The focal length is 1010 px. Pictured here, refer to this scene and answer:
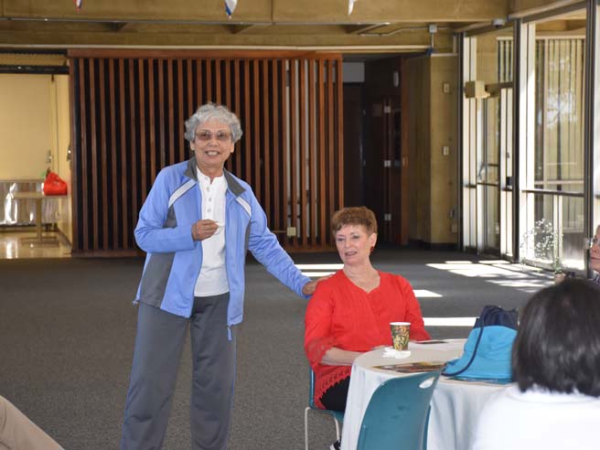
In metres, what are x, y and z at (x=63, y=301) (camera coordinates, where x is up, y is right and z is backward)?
(-0.81, -2.52, -10.82)

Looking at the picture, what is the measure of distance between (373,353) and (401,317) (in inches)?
17.9

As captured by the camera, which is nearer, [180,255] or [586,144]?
[180,255]

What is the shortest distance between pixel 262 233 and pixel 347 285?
0.62m

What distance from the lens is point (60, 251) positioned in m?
16.0

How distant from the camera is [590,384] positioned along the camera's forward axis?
2136mm

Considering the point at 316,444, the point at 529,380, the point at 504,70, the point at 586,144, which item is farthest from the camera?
the point at 504,70

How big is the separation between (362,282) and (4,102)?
18.5 meters

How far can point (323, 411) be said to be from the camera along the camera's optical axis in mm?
4429

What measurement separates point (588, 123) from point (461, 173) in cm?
401

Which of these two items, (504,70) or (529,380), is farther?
(504,70)

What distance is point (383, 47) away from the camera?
15615 millimetres

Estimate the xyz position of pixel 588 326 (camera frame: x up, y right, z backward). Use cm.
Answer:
(-21, 59, -208)

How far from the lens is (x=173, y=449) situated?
546 cm

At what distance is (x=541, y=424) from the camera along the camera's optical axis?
2224 mm

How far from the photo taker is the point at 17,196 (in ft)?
56.6

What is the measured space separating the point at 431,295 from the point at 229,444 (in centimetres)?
550

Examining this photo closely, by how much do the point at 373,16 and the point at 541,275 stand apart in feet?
13.2

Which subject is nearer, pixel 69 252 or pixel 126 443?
pixel 126 443

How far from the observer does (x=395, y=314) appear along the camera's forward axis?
14.5 ft

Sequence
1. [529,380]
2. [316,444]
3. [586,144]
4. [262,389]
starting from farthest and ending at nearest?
1. [586,144]
2. [262,389]
3. [316,444]
4. [529,380]

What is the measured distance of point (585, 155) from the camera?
37.9 ft

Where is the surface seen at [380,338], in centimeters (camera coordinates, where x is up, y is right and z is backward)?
(-49, 35, -439)
